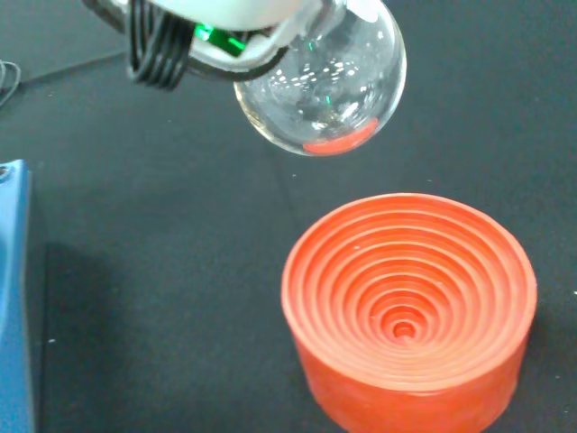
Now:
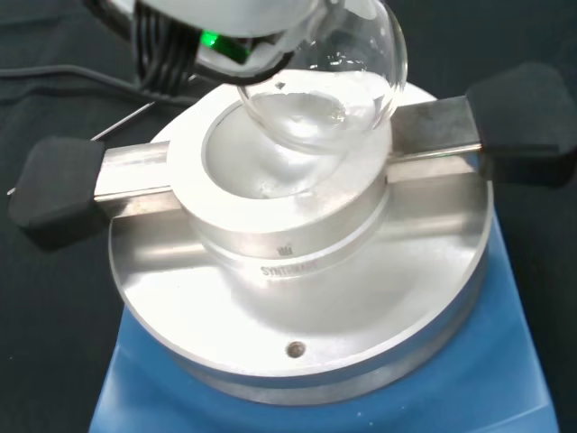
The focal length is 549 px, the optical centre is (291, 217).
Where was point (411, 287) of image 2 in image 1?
out of view
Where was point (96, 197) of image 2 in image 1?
out of view
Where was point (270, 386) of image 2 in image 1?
out of view
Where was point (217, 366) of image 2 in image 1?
out of view
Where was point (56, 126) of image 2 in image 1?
out of view
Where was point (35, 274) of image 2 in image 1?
out of view
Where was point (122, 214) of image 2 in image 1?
out of view
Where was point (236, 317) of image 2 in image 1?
out of view
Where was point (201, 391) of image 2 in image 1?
out of view
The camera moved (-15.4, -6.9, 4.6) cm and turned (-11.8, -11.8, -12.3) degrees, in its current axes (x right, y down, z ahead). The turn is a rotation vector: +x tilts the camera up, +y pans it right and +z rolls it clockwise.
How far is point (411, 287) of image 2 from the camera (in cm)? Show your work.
In image 1: out of view, so can't triangulate
Estimated depth: about 18.1 cm
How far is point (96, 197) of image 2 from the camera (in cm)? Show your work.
In image 1: out of view, so can't triangulate
Estimated depth: about 19.3 cm
